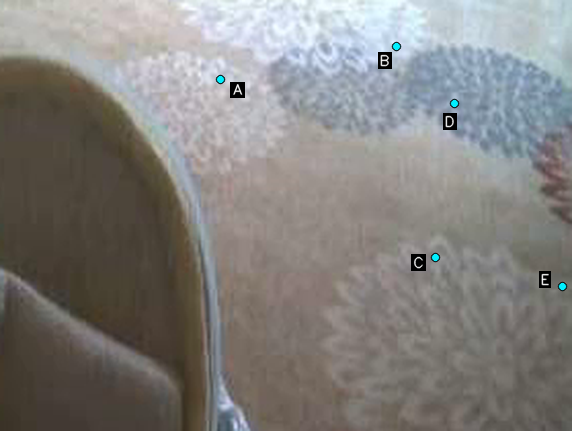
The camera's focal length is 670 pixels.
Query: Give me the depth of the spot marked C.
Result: ~996mm.
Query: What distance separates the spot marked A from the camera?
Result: ~1274mm.
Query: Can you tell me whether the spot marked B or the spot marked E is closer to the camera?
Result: The spot marked E.
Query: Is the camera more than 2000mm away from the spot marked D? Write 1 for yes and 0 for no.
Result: 0
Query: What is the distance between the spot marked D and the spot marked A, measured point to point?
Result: ~442mm.
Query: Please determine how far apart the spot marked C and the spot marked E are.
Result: ~179mm.
